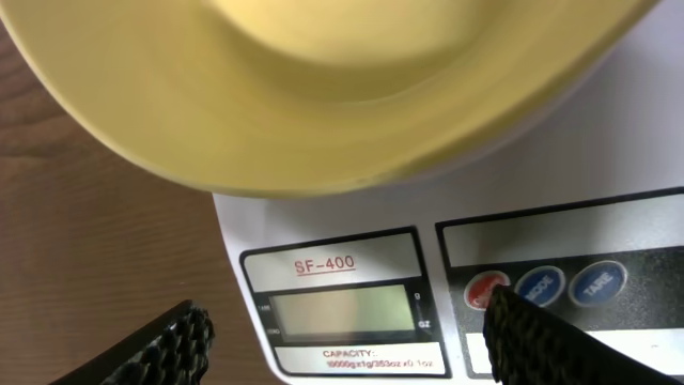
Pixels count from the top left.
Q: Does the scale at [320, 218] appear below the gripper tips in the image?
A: no
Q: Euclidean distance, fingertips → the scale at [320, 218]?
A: 3.4 centimeters
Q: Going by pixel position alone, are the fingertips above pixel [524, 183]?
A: no
